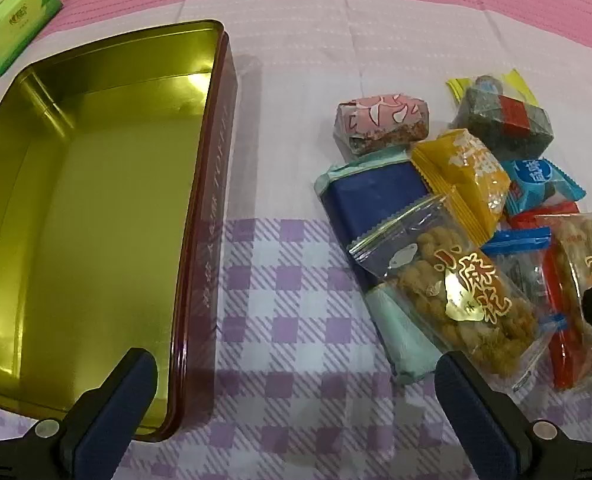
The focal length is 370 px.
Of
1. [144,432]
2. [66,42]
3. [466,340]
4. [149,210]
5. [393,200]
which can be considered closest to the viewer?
[144,432]

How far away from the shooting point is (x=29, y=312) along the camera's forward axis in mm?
181

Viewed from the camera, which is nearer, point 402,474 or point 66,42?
point 402,474

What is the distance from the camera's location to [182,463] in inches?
5.83

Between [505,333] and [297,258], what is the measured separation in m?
0.108

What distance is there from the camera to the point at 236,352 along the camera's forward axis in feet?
0.557

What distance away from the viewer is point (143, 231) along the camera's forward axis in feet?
0.651

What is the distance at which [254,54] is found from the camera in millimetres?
253

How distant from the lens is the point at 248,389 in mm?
163

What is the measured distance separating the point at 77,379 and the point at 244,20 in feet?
0.985

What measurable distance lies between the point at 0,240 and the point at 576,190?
1.256ft

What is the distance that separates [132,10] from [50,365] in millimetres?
344

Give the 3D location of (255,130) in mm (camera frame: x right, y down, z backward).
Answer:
(-26, -70, -222)

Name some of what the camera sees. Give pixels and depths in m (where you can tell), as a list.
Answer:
- pink wrapped cake [382,116]: 0.188 m
- empty gold-lined toffee tin [198,181]: 0.151 m
- yellow packet [465,181]: 0.167 m
- green tissue pack [9,21]
- red label [506,116]: 0.181 m
- blue-and-teal bar [370,198]: 0.181 m

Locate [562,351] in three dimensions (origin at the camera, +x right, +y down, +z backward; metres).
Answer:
(0.142, 0.058, -0.149)

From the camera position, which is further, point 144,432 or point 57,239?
point 57,239

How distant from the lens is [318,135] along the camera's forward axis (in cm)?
21.9

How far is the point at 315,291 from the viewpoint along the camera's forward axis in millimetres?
180
